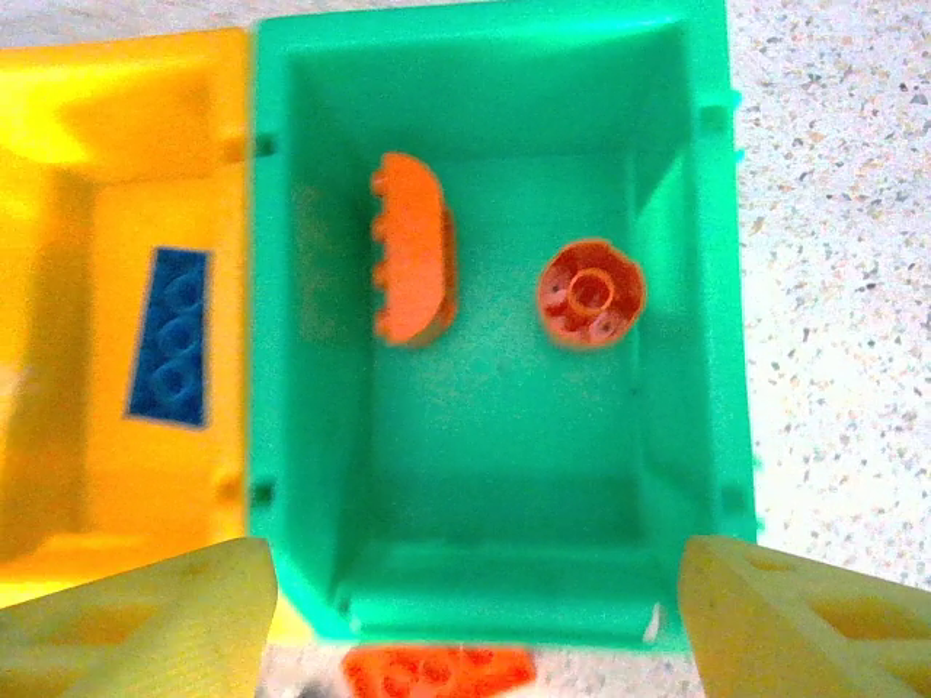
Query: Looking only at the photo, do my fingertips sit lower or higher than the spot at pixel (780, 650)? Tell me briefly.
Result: The fingertips are higher in the photo.
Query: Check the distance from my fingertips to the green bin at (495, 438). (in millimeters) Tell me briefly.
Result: 118 mm.
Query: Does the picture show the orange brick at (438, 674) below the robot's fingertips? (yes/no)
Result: Yes.
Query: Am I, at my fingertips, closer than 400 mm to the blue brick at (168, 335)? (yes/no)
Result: yes
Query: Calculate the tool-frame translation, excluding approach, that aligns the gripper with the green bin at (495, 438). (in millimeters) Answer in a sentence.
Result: Move the gripper 8 mm to the right and 49 mm down.
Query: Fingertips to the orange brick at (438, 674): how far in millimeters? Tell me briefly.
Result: roughly 135 mm
